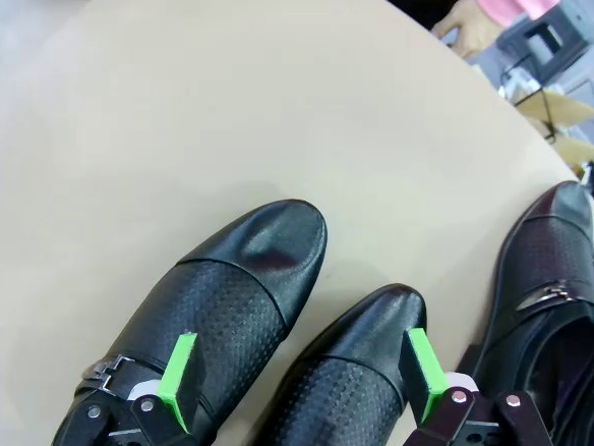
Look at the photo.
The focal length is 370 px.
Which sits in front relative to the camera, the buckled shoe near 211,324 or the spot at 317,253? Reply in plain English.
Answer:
Of the buckled shoe near 211,324 and the spot at 317,253, the lower depth value goes to the buckled shoe near 211,324.
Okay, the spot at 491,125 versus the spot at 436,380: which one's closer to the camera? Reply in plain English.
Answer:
Of the spot at 491,125 and the spot at 436,380, the camera is closer to the spot at 436,380.
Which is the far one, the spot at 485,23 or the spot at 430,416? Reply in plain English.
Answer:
When the spot at 485,23 and the spot at 430,416 are compared by camera distance, the farther is the spot at 485,23.
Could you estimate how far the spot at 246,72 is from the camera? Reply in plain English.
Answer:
The image puts the spot at 246,72 at a depth of 0.283 m.
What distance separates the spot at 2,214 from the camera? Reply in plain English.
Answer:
The estimated depth of the spot at 2,214 from the camera is 0.229 m.
